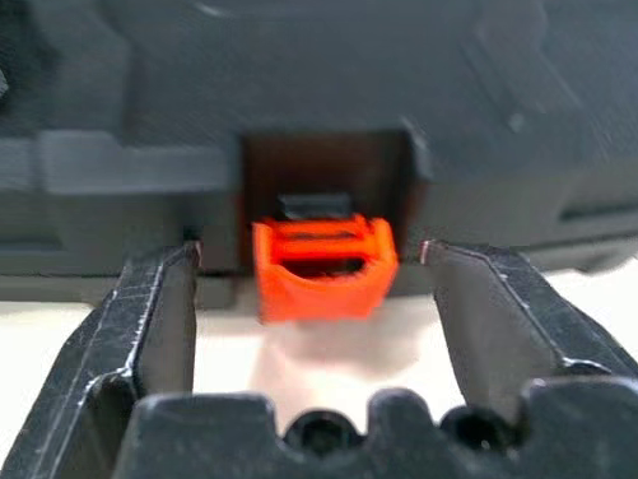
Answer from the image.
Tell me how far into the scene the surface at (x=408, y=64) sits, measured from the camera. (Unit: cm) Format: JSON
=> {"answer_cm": 12.1}
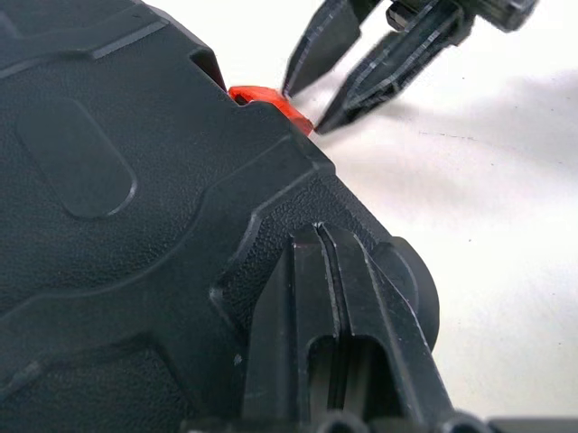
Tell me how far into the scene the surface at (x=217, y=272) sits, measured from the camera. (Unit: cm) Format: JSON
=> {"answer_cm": 9.4}
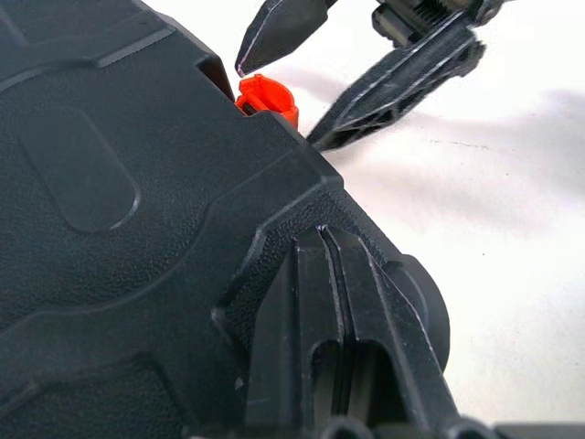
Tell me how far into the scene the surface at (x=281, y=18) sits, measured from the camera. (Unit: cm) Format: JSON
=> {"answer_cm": 15.1}
